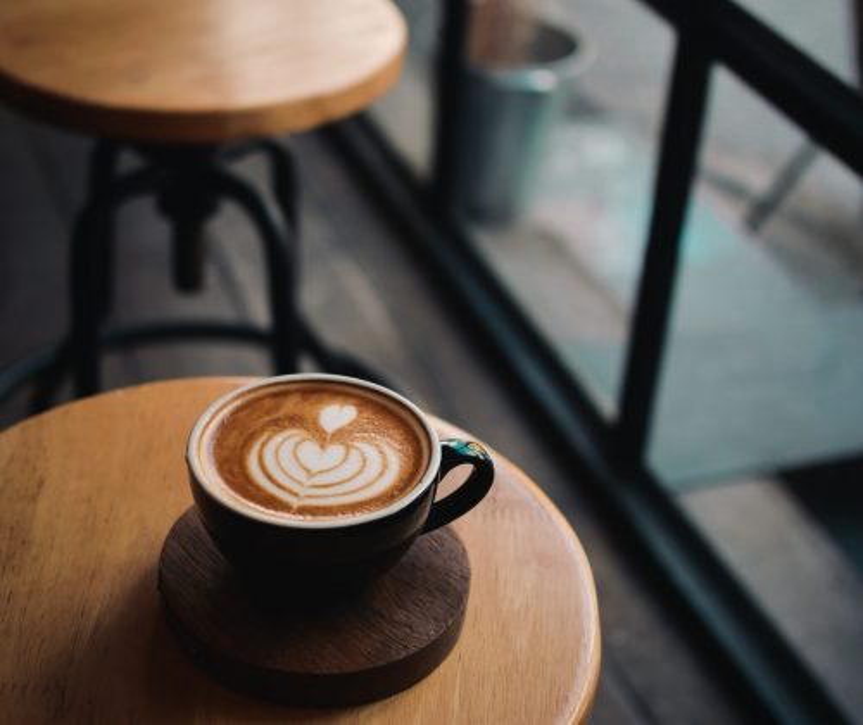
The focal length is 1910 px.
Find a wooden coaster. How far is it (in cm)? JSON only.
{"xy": [314, 630], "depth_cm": 80.8}
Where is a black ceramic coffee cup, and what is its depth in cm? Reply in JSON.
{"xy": [332, 537], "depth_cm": 77.0}
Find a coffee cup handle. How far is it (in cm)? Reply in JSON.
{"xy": [470, 484], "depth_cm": 82.4}
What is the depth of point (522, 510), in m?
0.895
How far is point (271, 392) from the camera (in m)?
0.844
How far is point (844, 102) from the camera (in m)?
1.189
